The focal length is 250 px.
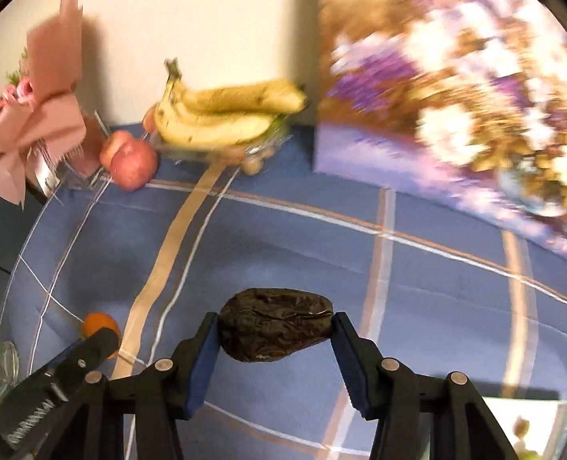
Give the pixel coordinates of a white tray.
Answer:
(516, 412)

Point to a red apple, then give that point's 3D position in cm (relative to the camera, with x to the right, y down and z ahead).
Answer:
(129, 162), at (-21.1, -10.0, 28.3)

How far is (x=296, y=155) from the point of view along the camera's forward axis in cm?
32.2

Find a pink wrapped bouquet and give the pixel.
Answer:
(31, 140)

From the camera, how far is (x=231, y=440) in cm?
15.8

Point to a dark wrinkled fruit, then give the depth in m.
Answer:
(275, 324), 0.112 m

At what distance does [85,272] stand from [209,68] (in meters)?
0.334

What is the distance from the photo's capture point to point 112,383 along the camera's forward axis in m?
0.058

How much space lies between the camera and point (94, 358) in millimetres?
91

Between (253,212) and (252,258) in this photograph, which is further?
(253,212)

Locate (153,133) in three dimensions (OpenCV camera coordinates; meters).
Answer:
(-0.181, -0.141, 0.295)

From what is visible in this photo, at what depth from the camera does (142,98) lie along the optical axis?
343mm

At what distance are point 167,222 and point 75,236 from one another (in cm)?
19.1

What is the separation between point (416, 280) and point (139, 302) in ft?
0.983

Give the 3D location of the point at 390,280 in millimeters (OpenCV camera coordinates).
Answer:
(107, 48, 225)

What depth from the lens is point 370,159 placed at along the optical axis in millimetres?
265

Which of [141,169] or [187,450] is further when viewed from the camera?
[141,169]

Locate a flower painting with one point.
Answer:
[476, 112]

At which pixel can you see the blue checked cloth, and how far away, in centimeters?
(275,252), 25.0 centimeters

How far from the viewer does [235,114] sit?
0.915ft

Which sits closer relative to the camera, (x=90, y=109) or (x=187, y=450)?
(x=187, y=450)

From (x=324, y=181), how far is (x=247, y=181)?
9.5cm

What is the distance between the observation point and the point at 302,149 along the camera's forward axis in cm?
32.8
